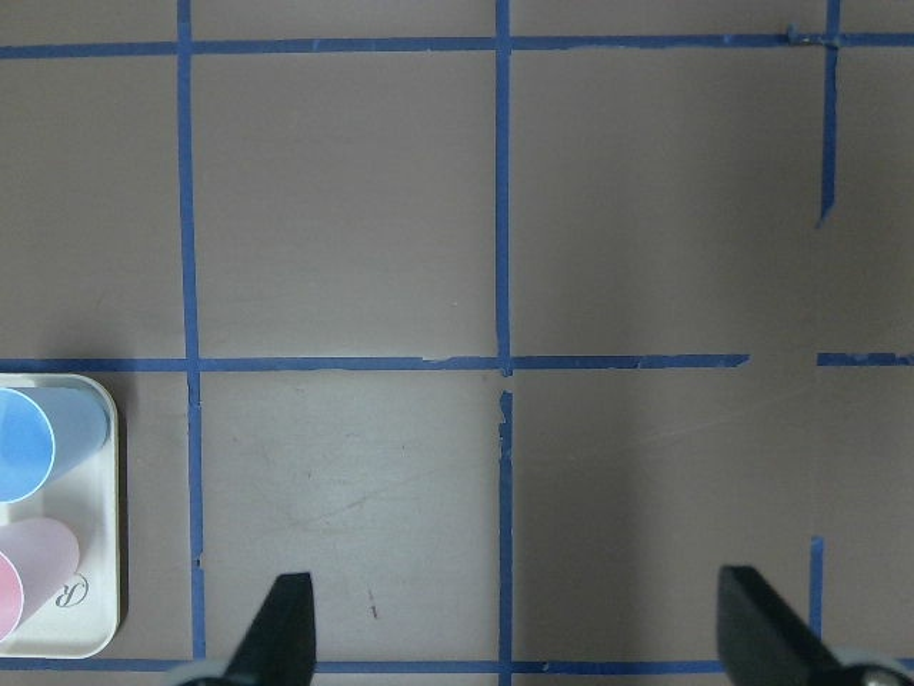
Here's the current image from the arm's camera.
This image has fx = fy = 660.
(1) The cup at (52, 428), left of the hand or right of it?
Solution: left
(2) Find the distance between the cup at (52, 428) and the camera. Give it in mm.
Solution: 428 mm
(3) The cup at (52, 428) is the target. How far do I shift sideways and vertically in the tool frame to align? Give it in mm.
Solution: left 279 mm, down 26 mm
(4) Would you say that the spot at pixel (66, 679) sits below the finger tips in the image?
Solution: yes
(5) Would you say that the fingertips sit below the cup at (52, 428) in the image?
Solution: yes
